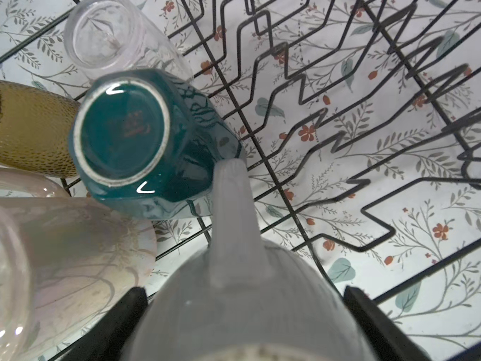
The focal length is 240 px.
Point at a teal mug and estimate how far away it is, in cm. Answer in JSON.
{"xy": [150, 136], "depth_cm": 10.5}
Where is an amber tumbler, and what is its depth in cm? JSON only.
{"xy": [5, 121], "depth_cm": 16.4}
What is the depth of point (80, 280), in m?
0.14
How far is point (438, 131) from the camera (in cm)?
22.0
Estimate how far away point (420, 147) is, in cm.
22.1
